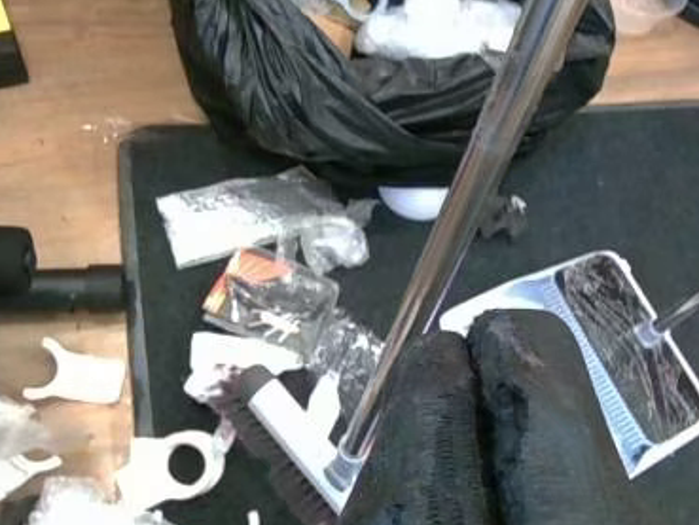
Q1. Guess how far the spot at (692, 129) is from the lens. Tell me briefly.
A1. Depth: 106.2 cm.

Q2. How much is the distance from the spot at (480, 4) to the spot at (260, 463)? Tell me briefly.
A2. It comes to 54.9 cm.

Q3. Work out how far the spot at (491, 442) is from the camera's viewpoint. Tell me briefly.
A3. Its depth is about 7.5 cm.

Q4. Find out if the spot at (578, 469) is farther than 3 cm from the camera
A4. Yes

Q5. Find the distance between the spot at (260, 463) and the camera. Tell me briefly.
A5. 78.6 cm, roughly.

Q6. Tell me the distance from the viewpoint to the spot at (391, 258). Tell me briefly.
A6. That's 90.2 cm.

